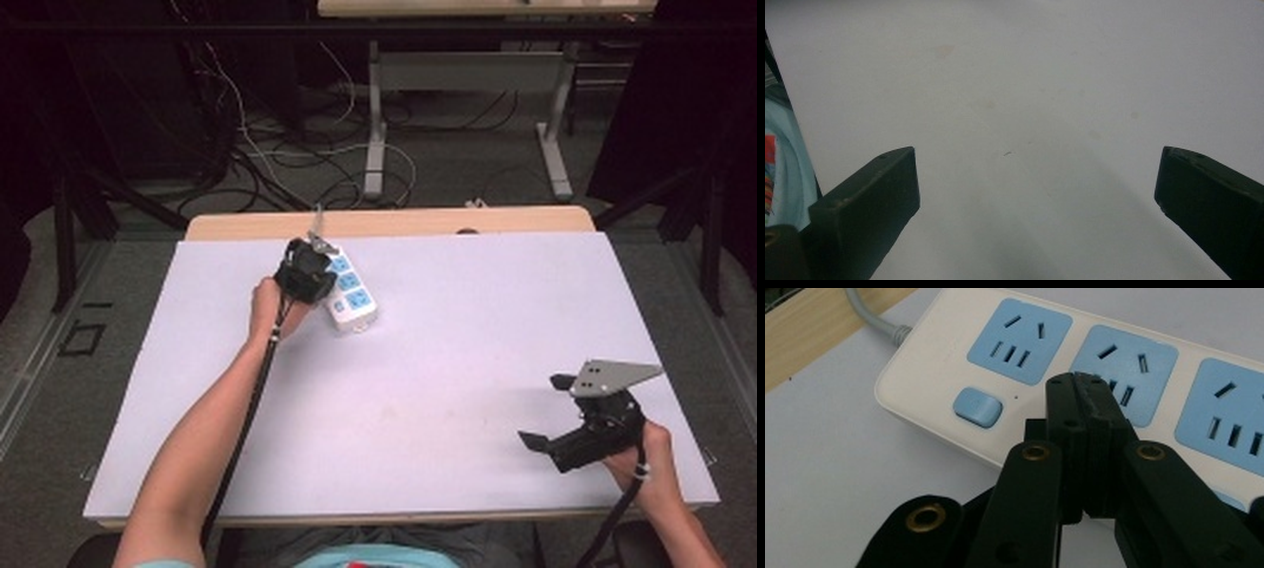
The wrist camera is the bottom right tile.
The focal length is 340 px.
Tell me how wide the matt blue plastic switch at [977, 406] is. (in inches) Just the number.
0.4

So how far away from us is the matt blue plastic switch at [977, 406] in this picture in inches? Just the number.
4.8

